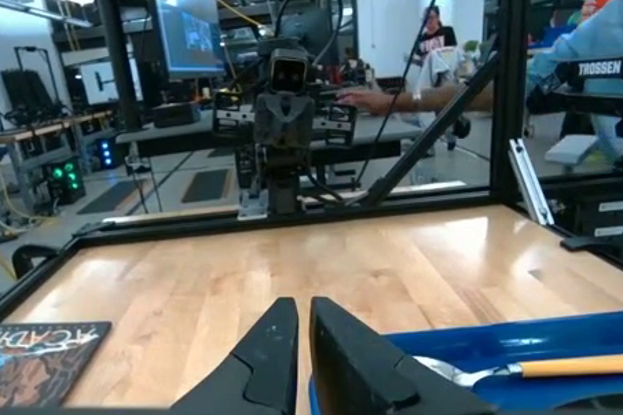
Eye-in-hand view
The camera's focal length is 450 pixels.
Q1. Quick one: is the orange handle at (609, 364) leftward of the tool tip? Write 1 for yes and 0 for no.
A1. 0

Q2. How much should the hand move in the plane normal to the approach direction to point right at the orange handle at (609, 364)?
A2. 10.2in to the right, then 5.8in down

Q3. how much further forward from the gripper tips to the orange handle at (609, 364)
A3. ~7.6in

